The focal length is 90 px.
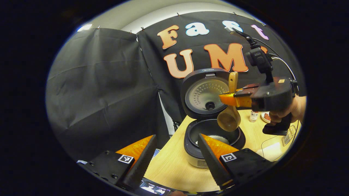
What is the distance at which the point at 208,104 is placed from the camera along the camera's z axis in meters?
0.357

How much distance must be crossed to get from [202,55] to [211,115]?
23.57 inches

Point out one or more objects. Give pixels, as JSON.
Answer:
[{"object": "table", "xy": [174, 168]}, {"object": "wooden spoon", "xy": [230, 118]}]

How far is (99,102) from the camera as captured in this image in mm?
421

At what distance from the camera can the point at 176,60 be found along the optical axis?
80.5 centimetres

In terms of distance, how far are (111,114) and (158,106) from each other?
0.689 m

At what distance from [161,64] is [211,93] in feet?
2.639

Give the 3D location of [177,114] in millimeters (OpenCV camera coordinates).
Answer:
(41, 219, 1171)

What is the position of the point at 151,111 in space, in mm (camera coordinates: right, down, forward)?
(-260, 151, 984)

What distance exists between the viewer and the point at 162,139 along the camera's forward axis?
1.159 metres

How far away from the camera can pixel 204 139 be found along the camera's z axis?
0.117 m

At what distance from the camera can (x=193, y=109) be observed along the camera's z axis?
0.387 m

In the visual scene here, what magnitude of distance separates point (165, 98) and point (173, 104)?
12.7 cm

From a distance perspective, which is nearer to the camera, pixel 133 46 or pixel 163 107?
pixel 133 46

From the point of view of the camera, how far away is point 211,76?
253mm

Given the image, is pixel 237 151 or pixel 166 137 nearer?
pixel 237 151

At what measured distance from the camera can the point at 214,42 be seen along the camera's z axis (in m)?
0.539

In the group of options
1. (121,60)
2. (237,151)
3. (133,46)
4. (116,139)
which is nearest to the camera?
(237,151)
